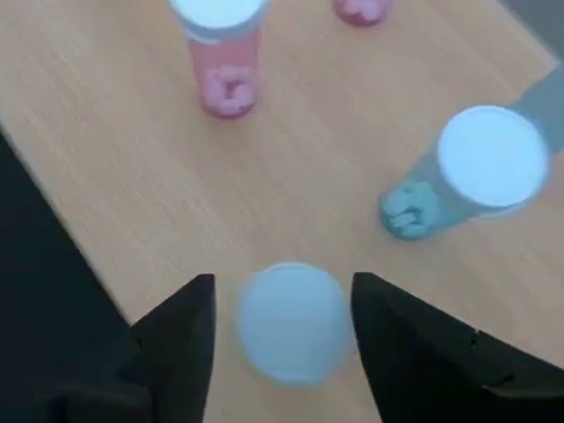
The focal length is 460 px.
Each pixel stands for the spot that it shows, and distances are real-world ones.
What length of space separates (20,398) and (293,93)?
16.3cm

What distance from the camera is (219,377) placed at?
0.512ft

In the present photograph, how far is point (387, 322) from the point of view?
0.285ft

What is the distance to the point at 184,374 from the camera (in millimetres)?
71

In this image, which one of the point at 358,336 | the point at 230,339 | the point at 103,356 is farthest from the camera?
the point at 230,339

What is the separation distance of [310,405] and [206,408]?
0.04 m

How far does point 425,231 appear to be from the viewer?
16.5cm

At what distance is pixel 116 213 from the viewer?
0.17 m

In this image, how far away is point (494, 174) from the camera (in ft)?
0.38

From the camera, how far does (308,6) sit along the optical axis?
0.626ft

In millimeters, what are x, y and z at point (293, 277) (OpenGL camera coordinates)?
(2, -15, -102)

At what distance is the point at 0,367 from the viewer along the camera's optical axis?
0.15m

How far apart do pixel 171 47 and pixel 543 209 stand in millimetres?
157

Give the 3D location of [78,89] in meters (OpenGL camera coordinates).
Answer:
(-0.082, 0.049, -0.175)

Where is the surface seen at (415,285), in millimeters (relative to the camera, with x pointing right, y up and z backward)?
(47, -27, -168)

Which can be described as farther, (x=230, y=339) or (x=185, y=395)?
(x=230, y=339)

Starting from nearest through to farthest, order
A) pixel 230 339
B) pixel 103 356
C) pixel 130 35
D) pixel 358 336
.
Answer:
pixel 103 356, pixel 358 336, pixel 230 339, pixel 130 35

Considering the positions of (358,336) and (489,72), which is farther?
(489,72)

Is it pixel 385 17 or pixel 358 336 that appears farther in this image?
pixel 385 17

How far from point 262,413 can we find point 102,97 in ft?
0.44

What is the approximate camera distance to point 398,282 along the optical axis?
0.552 ft

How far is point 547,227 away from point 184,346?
0.513 feet

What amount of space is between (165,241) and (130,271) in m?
0.02
